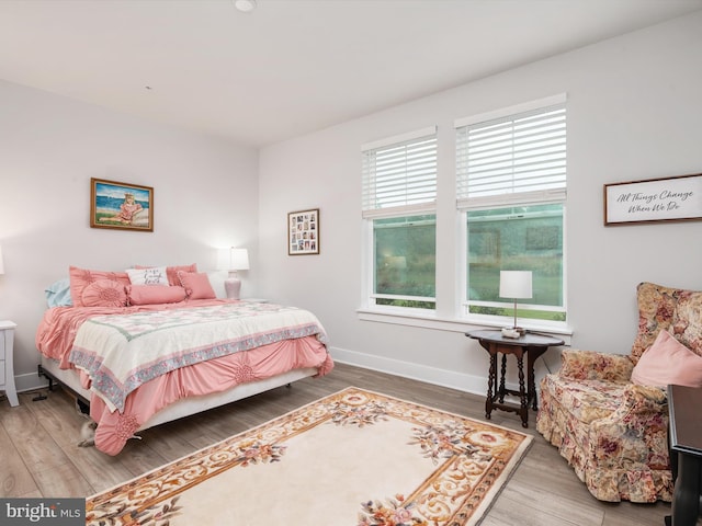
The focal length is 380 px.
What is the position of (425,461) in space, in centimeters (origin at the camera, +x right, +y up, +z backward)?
(44, -117, -222)

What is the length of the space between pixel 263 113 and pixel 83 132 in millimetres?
1855

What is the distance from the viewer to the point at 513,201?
10.6 ft

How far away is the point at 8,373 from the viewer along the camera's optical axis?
3.07m

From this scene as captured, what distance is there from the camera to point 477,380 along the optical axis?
3.39m

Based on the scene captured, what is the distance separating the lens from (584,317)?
2879mm

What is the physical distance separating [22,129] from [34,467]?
3093mm

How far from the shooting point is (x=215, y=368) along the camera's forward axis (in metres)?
2.67

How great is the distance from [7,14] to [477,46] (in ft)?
10.8

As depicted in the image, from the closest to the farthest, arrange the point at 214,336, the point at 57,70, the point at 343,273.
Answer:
the point at 214,336 < the point at 57,70 < the point at 343,273

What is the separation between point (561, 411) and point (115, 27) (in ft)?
12.8

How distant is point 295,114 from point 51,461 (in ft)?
12.1

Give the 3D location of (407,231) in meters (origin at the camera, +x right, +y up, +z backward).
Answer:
(0.61, 0.34, -4.07)

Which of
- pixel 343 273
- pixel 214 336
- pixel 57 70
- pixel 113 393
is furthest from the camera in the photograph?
pixel 343 273

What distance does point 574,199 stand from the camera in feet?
9.63

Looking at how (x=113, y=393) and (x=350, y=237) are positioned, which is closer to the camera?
(x=113, y=393)

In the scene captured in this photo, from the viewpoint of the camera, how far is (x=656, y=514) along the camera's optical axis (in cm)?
177

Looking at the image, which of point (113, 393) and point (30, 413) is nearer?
point (113, 393)

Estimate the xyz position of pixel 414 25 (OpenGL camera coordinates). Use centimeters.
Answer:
(44, 167, -265)

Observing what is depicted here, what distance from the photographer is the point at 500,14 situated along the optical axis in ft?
8.28

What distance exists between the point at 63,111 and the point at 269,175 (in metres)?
2.39

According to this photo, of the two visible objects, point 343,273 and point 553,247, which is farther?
point 343,273

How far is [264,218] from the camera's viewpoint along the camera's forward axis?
5.49m
